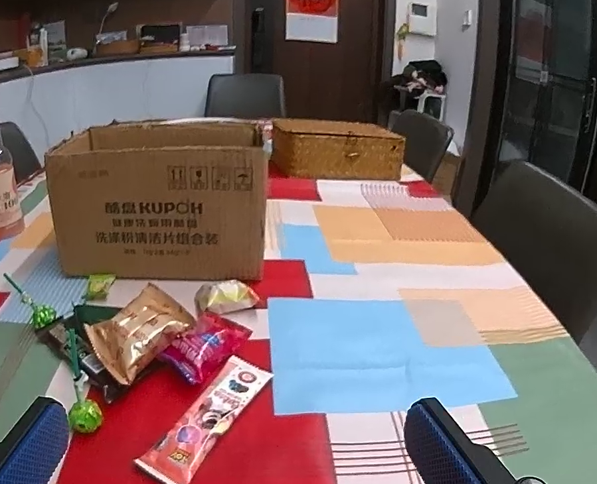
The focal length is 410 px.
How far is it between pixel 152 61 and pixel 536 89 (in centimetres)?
194.8

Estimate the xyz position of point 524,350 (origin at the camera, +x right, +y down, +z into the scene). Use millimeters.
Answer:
(246, 108, 381)

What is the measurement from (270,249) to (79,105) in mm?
2082

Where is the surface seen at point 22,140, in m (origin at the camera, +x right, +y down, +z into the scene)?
(-0.820, -0.332, 1.013)

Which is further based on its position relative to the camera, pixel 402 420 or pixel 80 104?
pixel 80 104

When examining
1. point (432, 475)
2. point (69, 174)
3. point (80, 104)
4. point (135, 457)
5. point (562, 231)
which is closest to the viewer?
point (432, 475)

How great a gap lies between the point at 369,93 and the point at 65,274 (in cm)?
261.0

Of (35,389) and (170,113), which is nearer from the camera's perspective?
(35,389)

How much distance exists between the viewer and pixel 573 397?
0.318 metres

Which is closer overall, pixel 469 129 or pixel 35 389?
pixel 35 389

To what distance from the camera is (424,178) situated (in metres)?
0.938

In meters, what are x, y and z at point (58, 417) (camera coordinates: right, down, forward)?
(-0.063, 0.046, 0.088)

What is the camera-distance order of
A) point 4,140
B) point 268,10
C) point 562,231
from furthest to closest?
point 268,10, point 4,140, point 562,231

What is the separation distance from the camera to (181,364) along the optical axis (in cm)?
30.1

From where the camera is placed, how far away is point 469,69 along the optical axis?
1.980 metres

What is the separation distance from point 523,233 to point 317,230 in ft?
1.315

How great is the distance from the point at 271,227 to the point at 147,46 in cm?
201.6

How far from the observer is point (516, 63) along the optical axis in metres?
1.694

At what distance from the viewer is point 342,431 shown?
28.0 cm

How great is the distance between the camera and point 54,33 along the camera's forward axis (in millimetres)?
2037

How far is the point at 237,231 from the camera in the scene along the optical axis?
1.366 feet

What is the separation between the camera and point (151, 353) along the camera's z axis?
0.955ft

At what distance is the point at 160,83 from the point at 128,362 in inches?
83.46
